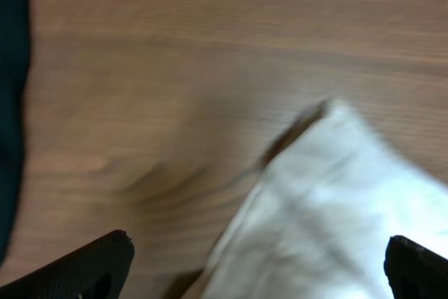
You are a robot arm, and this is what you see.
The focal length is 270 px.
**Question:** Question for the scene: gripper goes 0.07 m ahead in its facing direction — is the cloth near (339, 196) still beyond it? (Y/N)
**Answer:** Y

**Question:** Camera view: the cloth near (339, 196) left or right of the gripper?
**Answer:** right

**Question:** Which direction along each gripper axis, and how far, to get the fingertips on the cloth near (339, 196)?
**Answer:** right by 0.059 m, down by 0.044 m and forward by 0.090 m

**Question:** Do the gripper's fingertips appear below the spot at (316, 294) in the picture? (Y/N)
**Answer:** N

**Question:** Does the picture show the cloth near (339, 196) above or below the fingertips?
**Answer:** above

